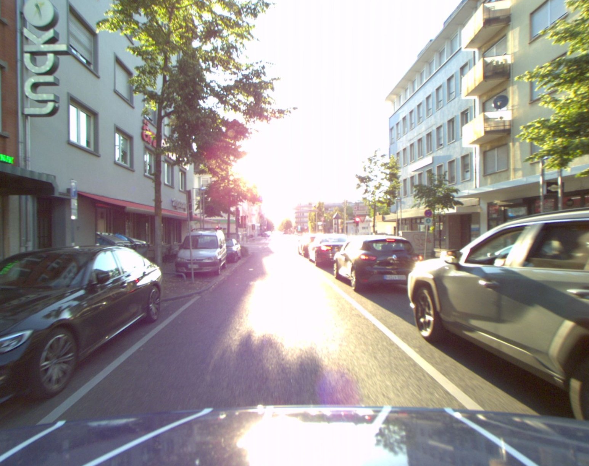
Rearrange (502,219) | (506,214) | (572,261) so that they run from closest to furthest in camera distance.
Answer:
(572,261) → (506,214) → (502,219)

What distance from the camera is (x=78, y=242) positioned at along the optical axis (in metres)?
11.5

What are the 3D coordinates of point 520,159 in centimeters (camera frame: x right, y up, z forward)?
(1186, 388, 1936)

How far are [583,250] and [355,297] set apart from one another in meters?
6.17

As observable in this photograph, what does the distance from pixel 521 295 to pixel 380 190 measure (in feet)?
92.7

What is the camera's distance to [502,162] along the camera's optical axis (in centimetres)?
2090

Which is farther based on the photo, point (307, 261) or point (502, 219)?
point (502, 219)

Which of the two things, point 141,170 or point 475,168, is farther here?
point 475,168

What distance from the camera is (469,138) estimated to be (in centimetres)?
2196

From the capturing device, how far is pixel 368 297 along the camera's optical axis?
28.4 feet

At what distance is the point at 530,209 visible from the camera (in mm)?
18571

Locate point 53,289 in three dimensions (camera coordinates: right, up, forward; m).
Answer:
(-3.59, -0.84, 4.90)

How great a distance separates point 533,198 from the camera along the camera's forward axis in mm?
18431

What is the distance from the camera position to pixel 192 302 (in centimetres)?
862

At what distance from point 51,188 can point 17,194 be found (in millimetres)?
889

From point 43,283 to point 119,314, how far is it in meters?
1.29

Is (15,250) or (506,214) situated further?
(506,214)

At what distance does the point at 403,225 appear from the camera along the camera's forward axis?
37486mm

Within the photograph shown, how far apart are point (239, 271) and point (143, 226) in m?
6.07

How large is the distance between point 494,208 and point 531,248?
819 inches

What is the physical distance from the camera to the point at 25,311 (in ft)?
11.5

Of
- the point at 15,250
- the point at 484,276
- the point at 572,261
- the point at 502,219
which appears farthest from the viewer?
the point at 502,219

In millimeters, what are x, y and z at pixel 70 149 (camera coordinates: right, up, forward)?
(-7523, 2797, 11123)
